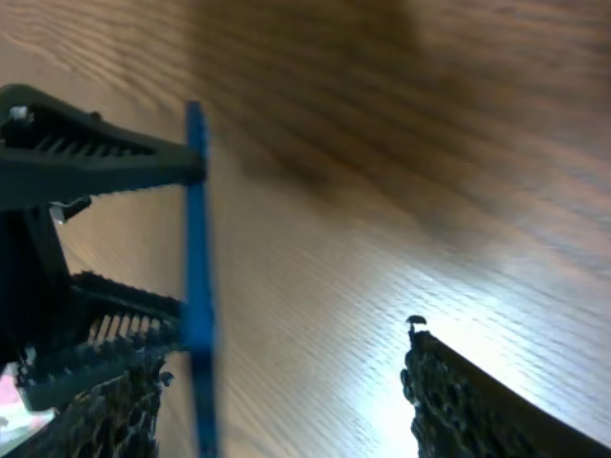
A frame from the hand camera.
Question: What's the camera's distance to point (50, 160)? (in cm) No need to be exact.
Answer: about 11 cm

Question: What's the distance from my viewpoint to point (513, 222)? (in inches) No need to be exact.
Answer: about 7 in

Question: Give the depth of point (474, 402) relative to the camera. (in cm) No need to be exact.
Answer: about 7 cm

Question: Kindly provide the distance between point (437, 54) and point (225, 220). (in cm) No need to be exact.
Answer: about 16 cm

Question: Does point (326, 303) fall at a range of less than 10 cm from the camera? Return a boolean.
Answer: false

